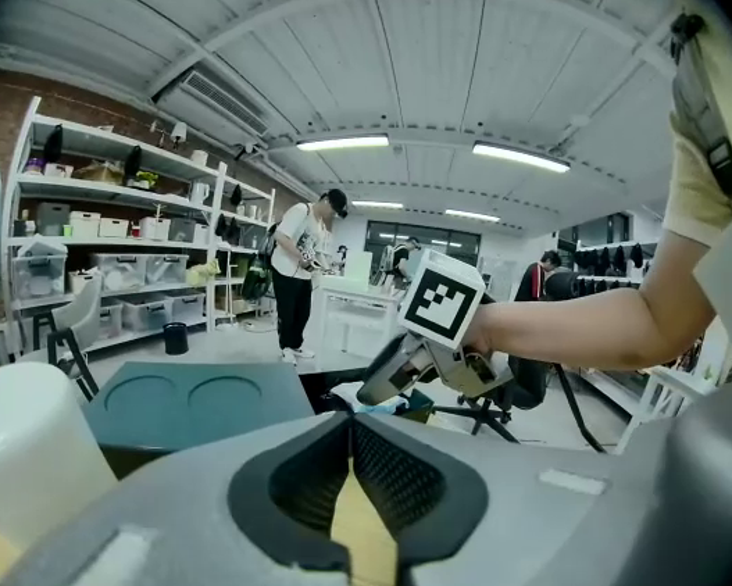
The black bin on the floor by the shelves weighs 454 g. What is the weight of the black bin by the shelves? The black bin weighs 454 g.
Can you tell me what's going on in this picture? A wide-angle view over a black gripper shows an arm reaching in from the right with a device bearing a black-and-white square marker, while people stand in a workshop-like room with storage shelves behind.
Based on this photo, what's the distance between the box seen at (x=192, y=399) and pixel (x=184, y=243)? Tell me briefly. It comes to 2.35 meters.
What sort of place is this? It is an indoor workshop-like room with white storage shelves and a pale ceiling.
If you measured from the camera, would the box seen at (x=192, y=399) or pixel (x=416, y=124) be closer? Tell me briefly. The box seen at (x=192, y=399) is closest.
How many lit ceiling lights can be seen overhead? Four lights
